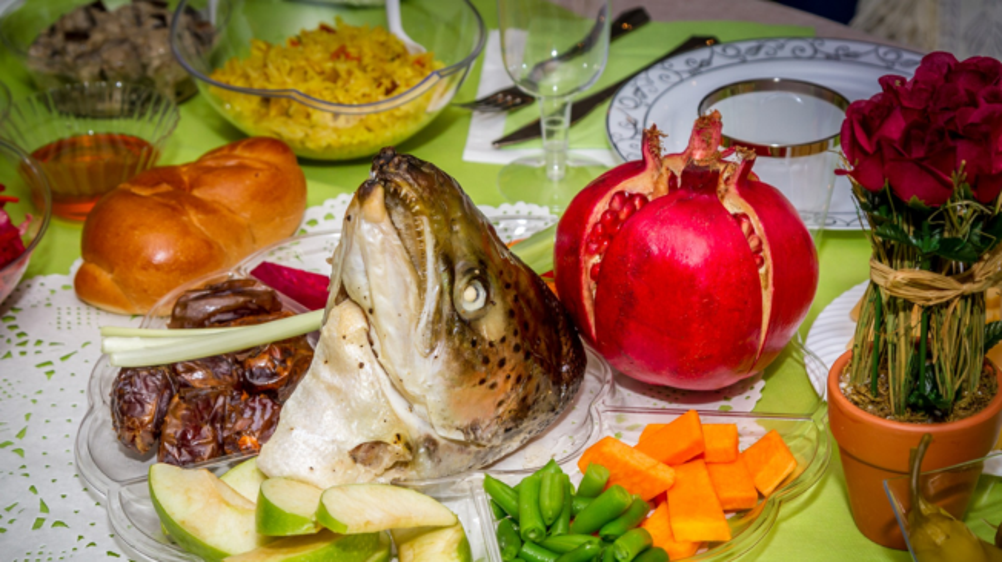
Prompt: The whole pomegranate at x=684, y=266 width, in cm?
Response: About 11.7 centimetres.

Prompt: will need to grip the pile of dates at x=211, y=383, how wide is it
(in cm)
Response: Somewhere near 9.7 centimetres.

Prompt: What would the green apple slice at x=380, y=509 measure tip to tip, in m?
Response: Looks like 0.055 metres.

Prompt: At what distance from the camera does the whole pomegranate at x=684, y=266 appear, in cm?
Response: 62.1 centimetres or so.

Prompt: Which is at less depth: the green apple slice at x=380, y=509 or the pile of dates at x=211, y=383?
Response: The green apple slice, by the look of it.

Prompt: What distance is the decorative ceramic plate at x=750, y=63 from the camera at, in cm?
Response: Estimated at 92.0 centimetres.

